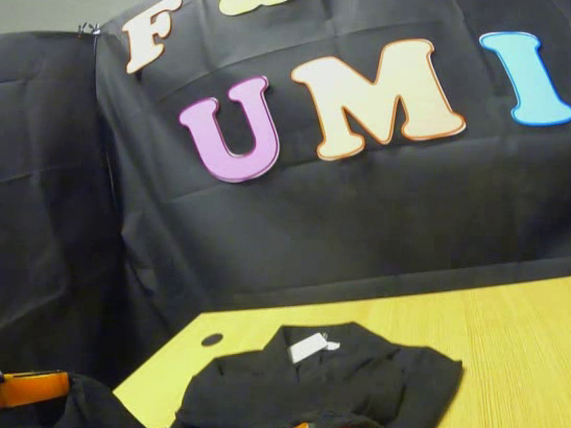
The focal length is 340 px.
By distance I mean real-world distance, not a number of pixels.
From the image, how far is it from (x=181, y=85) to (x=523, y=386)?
1.17 meters

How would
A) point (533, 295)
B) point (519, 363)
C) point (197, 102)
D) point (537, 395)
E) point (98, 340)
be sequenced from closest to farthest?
point (537, 395) < point (519, 363) < point (533, 295) < point (98, 340) < point (197, 102)

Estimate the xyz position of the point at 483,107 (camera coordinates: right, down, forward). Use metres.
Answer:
(0.445, -0.326, 0.693)

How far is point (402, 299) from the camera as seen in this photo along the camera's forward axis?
0.64m

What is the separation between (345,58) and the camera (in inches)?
31.80

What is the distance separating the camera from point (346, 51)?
803 millimetres

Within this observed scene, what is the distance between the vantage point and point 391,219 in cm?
83.1

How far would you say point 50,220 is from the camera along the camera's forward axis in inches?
32.47

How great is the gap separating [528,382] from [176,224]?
1036mm

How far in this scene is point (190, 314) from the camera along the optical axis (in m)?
1.09

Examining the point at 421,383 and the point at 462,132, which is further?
the point at 462,132

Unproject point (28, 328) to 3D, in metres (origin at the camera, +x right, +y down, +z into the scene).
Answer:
(-0.676, 0.263, 0.659)

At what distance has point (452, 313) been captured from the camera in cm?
52.0

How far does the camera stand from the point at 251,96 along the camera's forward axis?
3.023 ft

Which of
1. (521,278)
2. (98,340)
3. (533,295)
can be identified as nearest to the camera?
(533,295)

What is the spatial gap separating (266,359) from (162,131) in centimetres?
87.4

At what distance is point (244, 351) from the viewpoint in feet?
1.93

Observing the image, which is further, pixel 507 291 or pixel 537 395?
pixel 507 291

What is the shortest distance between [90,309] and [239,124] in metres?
0.73

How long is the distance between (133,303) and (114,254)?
0.637 ft

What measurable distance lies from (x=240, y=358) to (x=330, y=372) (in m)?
0.18

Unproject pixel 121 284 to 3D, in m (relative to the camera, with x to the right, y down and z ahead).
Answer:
(-0.535, 0.223, 1.008)
